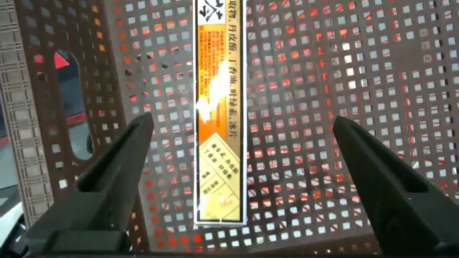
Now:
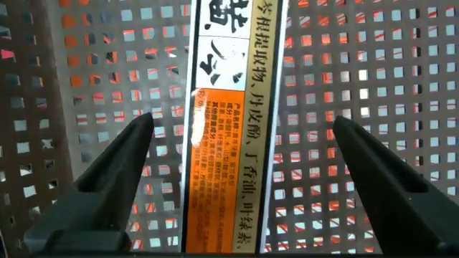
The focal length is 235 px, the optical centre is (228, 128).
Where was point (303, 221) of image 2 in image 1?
[284, 132]
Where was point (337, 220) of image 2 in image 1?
[309, 130]
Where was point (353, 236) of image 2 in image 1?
[323, 143]
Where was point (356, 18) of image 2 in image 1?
out of view
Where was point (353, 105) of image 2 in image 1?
[311, 46]
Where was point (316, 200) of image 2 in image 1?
[292, 116]
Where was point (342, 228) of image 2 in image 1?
[314, 137]
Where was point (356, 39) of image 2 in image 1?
[308, 0]
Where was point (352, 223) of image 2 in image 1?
[321, 132]
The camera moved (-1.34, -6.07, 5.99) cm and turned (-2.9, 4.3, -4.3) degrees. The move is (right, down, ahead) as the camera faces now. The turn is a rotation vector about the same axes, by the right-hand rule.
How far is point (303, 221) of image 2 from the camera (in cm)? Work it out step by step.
In image 1: (284, 132)
Lens distortion: small
Without the rotation = (284, 132) rotated by (2.9, -4.3, 4.3) degrees = (266, 124)
Parallax in y = 124 - 221 = -97 px
Pixels from centre = 124 - 128 = -4 px
Depth = (focal length · move down - pixels from centre · move ahead) / parallax = (235 · (-6.07) - (-4) · 5.99) / (-97) = (-1426.45 - (-23.96)) / (-97) = -1402.49 / (-97) = 14.5 cm
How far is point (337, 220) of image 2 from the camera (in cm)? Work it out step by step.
In image 1: (309, 130)
Lens distortion: small
Without the rotation = (309, 130) rotated by (2.9, -4.3, 4.3) degrees = (290, 123)
Parallax in y = 123 - 220 = -97 px
Pixels from centre = 123 - 128 = -5 px
Depth = (focal length · move down - pixels from centre · move ahead) / parallax = (235 · (-6.07) - (-5) · 5.99) / (-97) = (-1426.45 - (-29.95)) / (-97) = -1396.5 / (-97) = 14.4 cm
